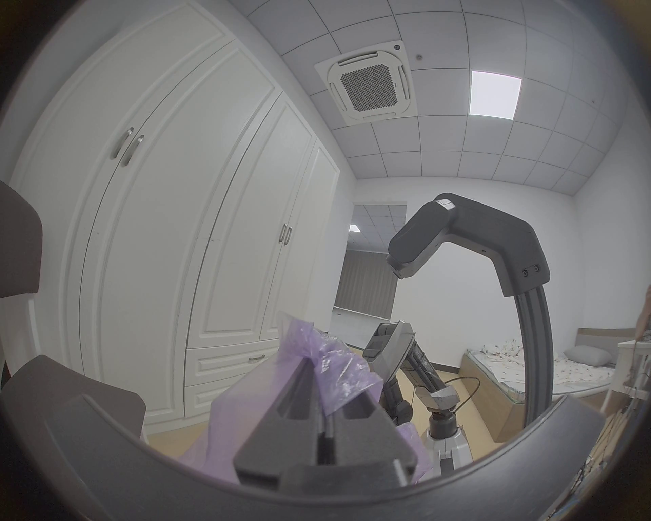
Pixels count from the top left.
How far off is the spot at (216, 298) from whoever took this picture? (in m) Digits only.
0.646
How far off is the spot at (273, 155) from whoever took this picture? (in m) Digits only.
0.792
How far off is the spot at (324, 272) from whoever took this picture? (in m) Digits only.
2.569
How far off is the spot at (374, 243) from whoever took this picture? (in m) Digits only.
6.052
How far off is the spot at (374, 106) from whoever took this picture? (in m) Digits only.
1.592
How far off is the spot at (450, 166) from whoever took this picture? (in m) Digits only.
2.124
